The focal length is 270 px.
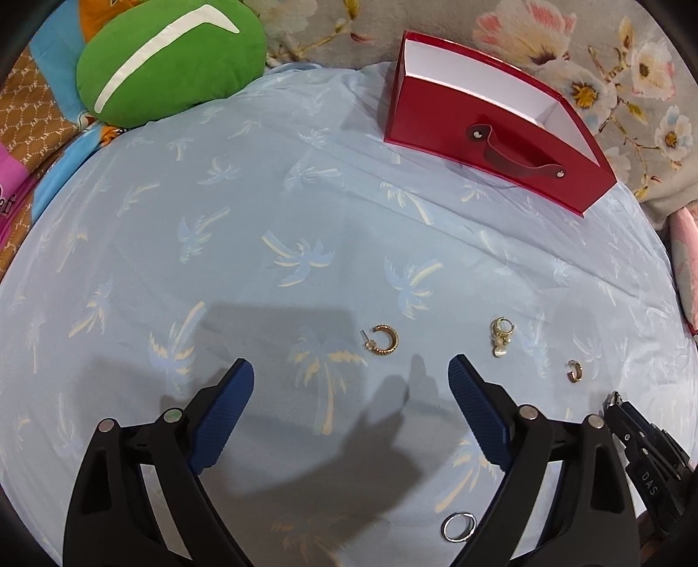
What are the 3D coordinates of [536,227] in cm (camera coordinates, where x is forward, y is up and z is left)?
(23.7, 6.2, -20.6)

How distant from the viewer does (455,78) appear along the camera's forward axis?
35.4cm

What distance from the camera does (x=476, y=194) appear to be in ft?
0.807

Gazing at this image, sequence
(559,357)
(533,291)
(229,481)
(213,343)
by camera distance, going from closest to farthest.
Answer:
(229,481) → (213,343) → (559,357) → (533,291)

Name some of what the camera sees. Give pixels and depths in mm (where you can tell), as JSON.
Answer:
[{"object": "silver ring", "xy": [458, 526]}, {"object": "small gold earring", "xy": [575, 371]}, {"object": "pearl drop earring", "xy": [501, 335], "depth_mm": 159}, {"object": "open red box", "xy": [497, 131], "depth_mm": 227}, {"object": "green cushion", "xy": [170, 61]}, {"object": "gold hoop earring", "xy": [383, 340]}]

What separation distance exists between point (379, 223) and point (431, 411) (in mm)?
135

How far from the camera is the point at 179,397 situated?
0.115m

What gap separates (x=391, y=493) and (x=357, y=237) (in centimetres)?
16.4

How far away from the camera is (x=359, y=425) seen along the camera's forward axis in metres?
0.123

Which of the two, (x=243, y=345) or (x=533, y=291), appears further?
(x=533, y=291)

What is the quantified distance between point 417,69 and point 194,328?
1.680 ft

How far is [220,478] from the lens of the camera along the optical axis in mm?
97

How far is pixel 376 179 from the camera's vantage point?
230 mm

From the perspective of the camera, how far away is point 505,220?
0.231 m

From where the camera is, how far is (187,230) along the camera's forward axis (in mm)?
174

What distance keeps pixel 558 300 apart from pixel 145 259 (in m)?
0.340

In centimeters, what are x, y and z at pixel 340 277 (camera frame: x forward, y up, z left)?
(16.9, 0.4, 0.5)

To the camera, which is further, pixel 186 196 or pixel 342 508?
pixel 186 196
